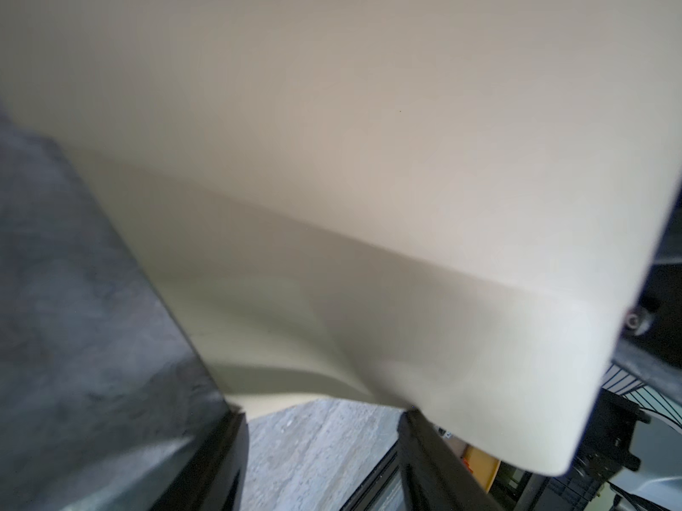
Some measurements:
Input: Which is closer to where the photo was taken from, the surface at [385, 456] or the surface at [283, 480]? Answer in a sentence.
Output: Of the surface at [385, 456] and the surface at [283, 480], nearest the camera position is the surface at [283, 480].
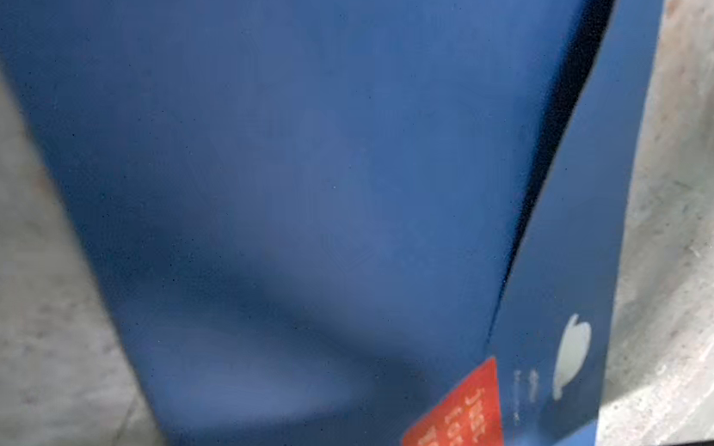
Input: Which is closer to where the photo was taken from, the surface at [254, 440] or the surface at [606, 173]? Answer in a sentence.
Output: Of the surface at [254, 440] and the surface at [606, 173], nearest the camera position is the surface at [254, 440].
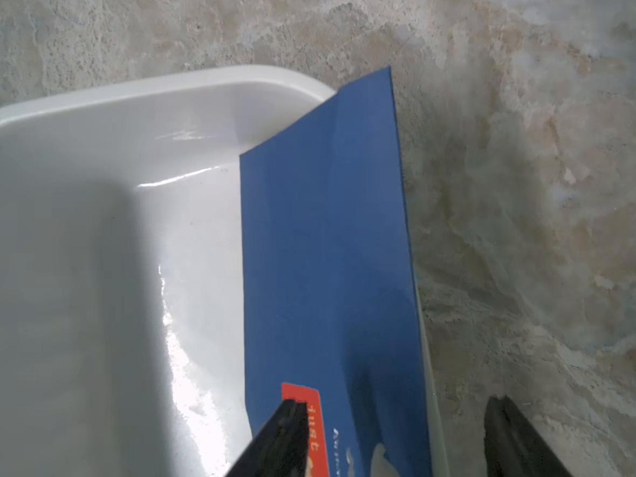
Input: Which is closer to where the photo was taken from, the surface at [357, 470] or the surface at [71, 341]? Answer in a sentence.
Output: Of the surface at [357, 470] and the surface at [71, 341], nearest the camera position is the surface at [357, 470].
